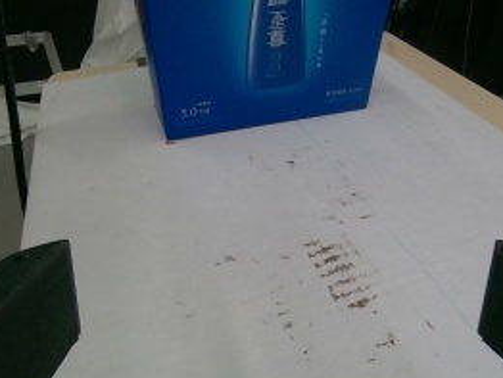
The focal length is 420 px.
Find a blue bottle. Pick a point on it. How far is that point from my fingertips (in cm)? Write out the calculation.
Where the fingertips would meet: pixel (272, 254), depth ≈ 11.2 cm
Blue bottle: pixel (275, 68), depth ≈ 43.8 cm
Ahead = object depth - fingertip depth = 43.8 - 11.2 = 32.6 cm
Right of the fingertips ≈ 2.9 cm
Down from the fingertips ≈ -17.6 cm
Straight-line distance = √(ahead² + right² + down²) = √(32.6² + 2.9² + (-17.6)²) = 37.2 cm
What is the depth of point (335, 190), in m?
0.390
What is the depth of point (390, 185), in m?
0.394
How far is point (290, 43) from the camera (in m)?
0.424
